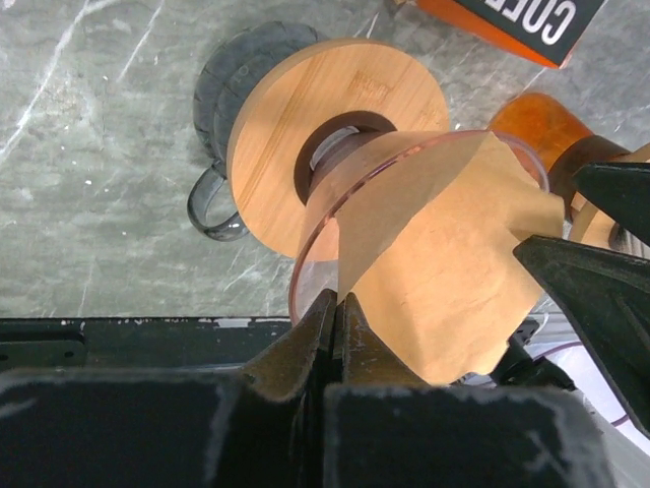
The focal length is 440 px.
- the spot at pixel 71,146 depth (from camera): 274 millimetres
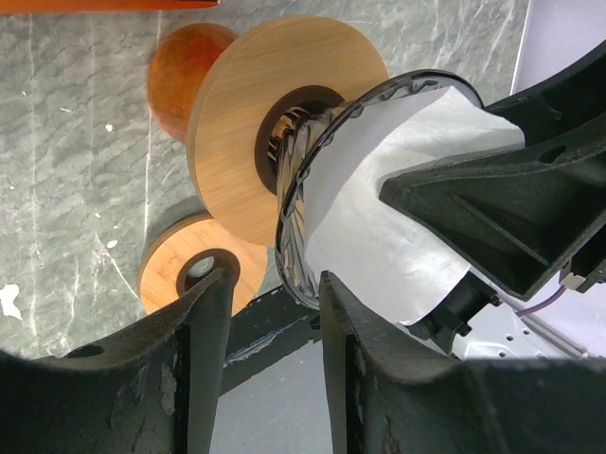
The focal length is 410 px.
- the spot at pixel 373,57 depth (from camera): 210 millimetres
